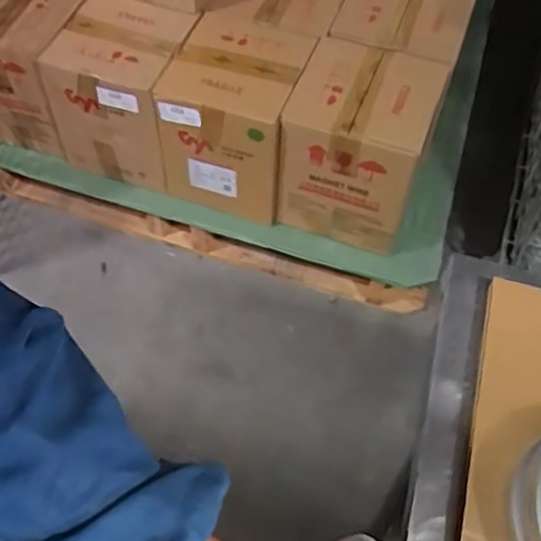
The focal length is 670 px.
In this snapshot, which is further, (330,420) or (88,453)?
(330,420)

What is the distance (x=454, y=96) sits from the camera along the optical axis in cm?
144.8

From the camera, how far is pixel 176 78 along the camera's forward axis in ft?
3.504

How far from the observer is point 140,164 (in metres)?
1.226

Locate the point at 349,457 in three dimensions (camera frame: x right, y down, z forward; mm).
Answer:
(131, 310, 1137)

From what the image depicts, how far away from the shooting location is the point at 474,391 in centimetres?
48.3

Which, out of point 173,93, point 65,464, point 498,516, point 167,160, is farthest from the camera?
point 167,160

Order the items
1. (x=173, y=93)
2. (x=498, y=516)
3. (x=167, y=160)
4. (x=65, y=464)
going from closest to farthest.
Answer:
(x=65, y=464) < (x=498, y=516) < (x=173, y=93) < (x=167, y=160)

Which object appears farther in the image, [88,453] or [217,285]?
[217,285]

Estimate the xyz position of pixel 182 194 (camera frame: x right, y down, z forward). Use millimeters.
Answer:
(-167, -144, 1248)

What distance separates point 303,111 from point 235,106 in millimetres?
109

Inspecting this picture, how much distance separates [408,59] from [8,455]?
1005 millimetres

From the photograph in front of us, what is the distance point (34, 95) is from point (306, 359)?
2.255ft

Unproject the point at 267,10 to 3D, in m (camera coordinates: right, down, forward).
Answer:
(-0.007, -0.469, 1.186)

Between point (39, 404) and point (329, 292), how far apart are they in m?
0.976

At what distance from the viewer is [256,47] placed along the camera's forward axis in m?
1.134

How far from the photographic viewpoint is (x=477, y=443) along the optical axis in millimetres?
457

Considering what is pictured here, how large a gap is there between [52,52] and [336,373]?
746 mm

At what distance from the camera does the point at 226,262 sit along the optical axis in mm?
1321

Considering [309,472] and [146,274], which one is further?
[146,274]

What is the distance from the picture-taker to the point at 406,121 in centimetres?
105.8

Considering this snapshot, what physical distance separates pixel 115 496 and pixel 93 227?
3.475 feet

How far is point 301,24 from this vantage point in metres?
1.167
